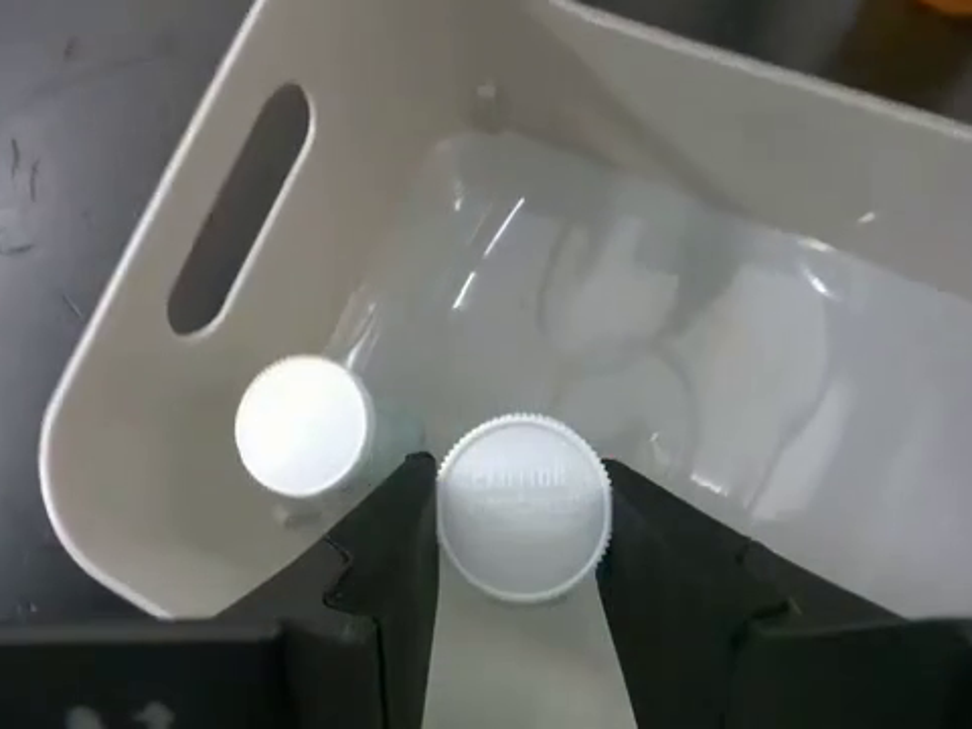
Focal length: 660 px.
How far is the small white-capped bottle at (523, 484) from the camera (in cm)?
10.1
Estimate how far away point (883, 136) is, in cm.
12.4
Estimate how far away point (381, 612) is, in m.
0.06
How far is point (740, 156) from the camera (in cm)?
15.0
